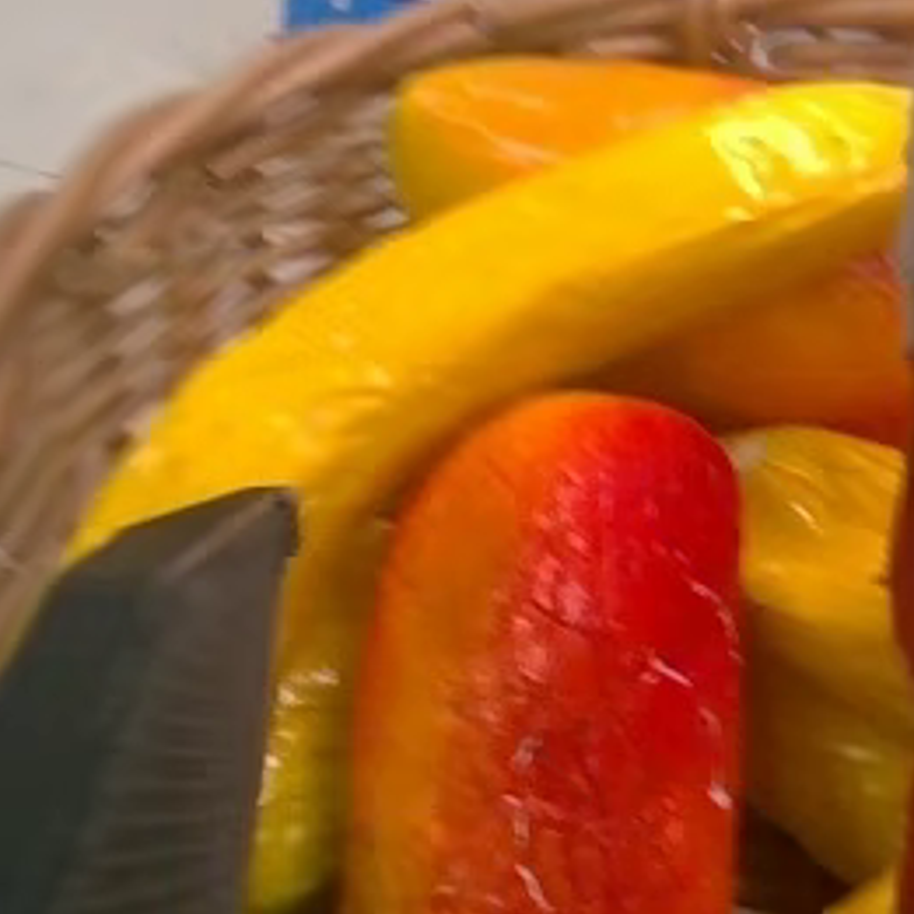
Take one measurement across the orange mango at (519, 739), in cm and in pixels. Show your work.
Physical size ≈ 4.5 cm
Opposite edges: (351, 730), (736, 752)
Apparent size = √((736 - 351)² + (752 - 730)²) = 386 px
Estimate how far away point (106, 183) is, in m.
0.195
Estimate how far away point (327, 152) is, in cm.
22.2
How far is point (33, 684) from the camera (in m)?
0.070
